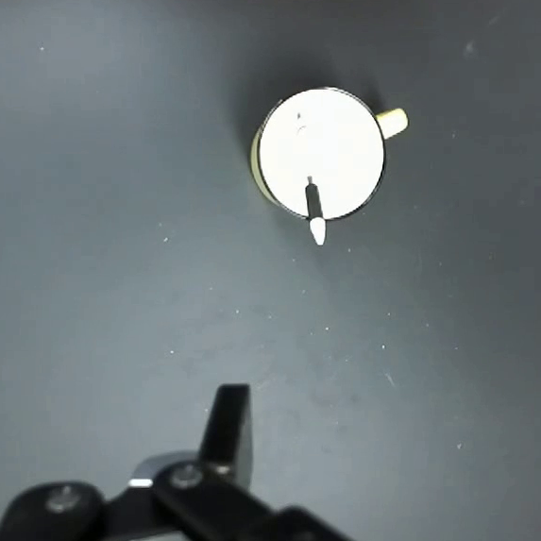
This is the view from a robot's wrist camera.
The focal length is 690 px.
The cup @ (339, 143) lies at a distance from the pen @ (313, 204) of about 2in.
The cup has a width of 4in.
The depth of the pen is 20in.
